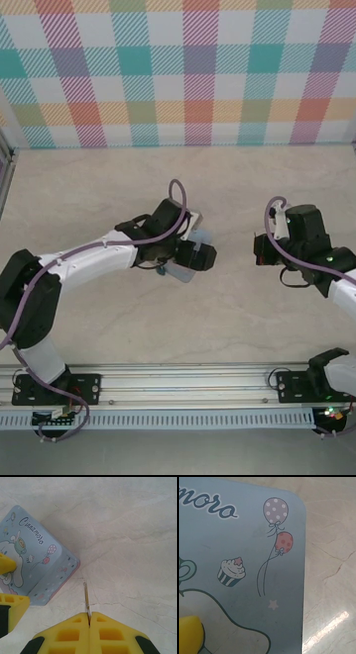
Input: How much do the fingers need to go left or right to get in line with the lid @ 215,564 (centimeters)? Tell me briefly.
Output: Probably 4.2 cm left.
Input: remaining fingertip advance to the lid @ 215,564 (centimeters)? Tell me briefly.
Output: Around 1.9 cm to go.
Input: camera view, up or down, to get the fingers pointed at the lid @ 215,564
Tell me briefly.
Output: Should be up.
